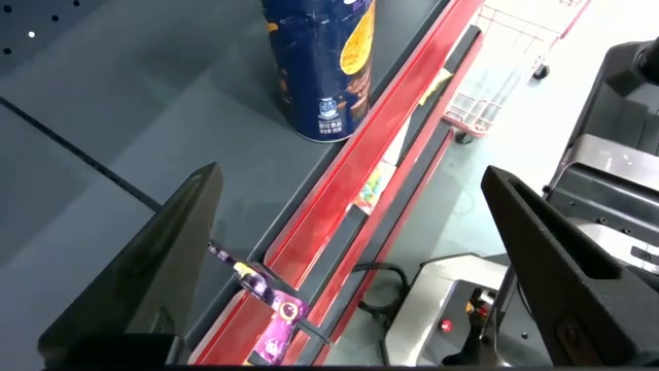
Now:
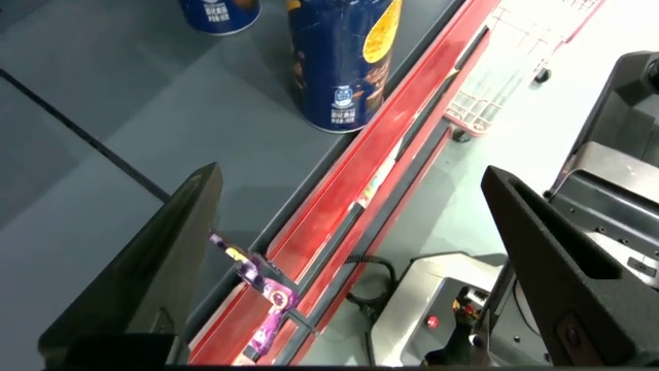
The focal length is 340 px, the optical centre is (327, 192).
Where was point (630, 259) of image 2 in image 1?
[633, 248]
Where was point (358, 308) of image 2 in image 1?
[371, 316]
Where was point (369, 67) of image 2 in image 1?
[349, 79]
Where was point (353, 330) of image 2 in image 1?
[368, 339]
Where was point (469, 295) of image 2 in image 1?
[482, 296]
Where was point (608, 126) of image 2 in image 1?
[601, 117]
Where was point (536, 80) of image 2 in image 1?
[535, 77]
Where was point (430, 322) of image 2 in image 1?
[444, 326]
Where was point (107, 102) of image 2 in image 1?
[109, 129]
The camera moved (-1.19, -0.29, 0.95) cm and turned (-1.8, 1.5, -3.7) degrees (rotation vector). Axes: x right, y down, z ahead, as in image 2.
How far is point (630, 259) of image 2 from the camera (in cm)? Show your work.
In image 1: (633, 248)
Lens distortion: small
Corrected for the turn = (633, 248) rotated by (1.8, -1.5, 3.7) degrees = (612, 255)
Shift in x = 612 - 630 = -18 px
Pixels from centre = 612 - 327 = 285 px
Depth = (focal length × move right - pixels from centre × move ahead) / shift = (340 × (-1.19) - 285 × 0.95) / (-18) = (-404.6 - 270.75) / (-18) = -675.35 / (-18) = 37.5 cm
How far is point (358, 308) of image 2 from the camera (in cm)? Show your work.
In image 1: (371, 316)
Lens distortion: small
Corrected for the turn = (371, 316) rotated by (1.8, -1.5, 3.7) degrees = (354, 306)
Shift in x = 354 - 358 = -4 px, too small to triangulate
Depth by eye ≈ 107.1 cm
